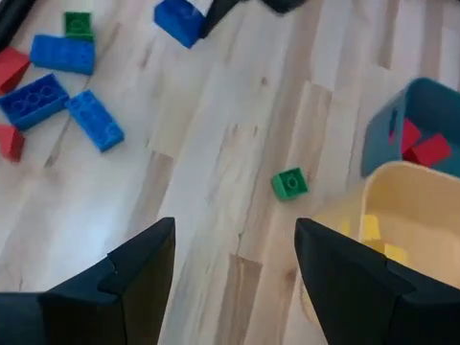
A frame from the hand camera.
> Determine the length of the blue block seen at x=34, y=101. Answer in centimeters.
Looks like 6.3 centimeters.
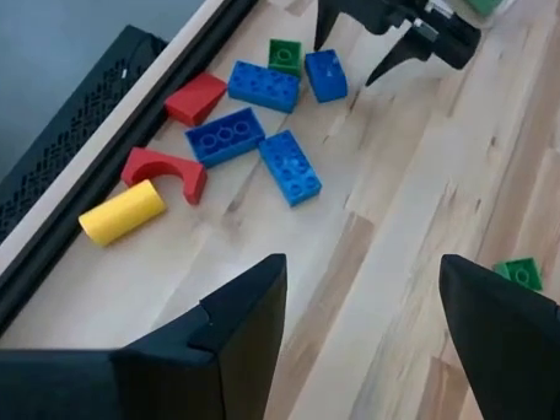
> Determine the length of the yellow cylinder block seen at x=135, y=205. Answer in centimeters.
Looks like 6.0 centimeters.
